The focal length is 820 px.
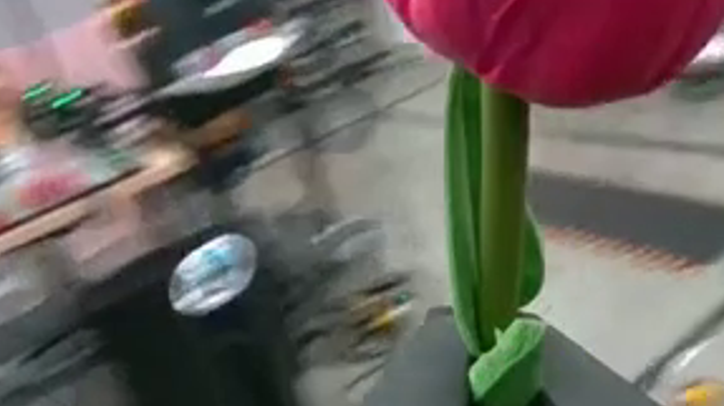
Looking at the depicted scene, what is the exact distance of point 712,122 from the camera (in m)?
3.749

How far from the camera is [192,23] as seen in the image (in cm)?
312.8

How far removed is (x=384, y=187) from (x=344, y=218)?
0.421m

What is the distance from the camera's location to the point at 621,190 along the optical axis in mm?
3404

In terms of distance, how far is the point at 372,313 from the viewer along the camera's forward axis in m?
3.098

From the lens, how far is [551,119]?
4.464m

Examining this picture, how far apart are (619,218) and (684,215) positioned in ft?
0.842

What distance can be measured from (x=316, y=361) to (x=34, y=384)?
39.82 inches

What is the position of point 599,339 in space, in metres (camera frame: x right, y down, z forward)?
(0.746, 0.427, 2.517)

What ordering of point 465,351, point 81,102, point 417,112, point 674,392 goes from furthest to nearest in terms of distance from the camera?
point 417,112
point 81,102
point 674,392
point 465,351

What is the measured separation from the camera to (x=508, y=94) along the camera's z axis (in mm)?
84

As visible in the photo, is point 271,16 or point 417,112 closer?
point 271,16

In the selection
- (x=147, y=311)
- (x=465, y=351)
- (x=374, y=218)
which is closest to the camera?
(x=465, y=351)

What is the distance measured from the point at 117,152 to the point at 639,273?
6.254ft

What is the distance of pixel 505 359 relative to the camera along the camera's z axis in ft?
0.285

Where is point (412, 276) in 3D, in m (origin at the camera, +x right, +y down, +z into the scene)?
(0.208, 0.293, 3.272)

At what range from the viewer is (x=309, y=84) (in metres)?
3.578

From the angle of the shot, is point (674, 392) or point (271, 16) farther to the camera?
point (271, 16)

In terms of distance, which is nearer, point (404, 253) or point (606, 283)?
point (606, 283)

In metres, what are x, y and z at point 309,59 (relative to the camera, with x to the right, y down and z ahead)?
(-0.215, -0.603, 3.450)

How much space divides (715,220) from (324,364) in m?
1.516

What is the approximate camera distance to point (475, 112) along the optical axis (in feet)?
0.293
